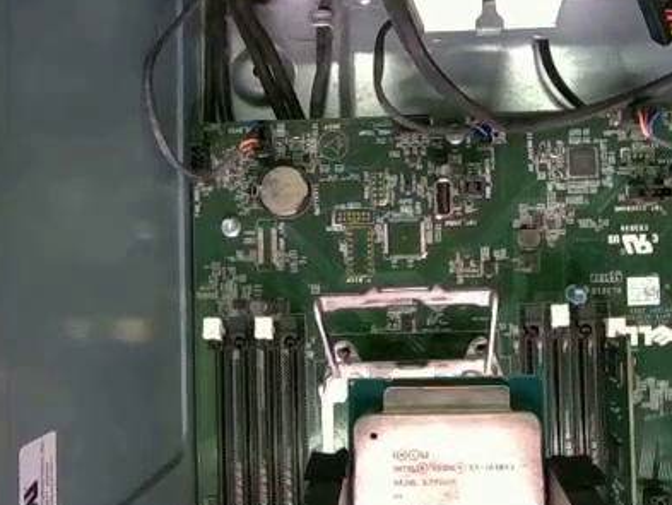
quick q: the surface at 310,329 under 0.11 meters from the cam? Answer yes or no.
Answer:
No
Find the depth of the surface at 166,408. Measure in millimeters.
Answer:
The distance between the lens and the surface at 166,408 is 268 millimeters.
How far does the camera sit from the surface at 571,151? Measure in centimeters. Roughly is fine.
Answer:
From where the picture was taken, the surface at 571,151 is about 27 centimeters away.
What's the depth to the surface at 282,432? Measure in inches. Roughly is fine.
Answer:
The surface at 282,432 is at a depth of 11 inches.
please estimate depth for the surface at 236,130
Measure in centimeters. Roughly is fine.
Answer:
From the lens, the surface at 236,130 is about 29 centimeters away.
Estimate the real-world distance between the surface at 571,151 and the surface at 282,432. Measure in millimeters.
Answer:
As the crow flies, the surface at 571,151 to the surface at 282,432 is 166 millimeters.
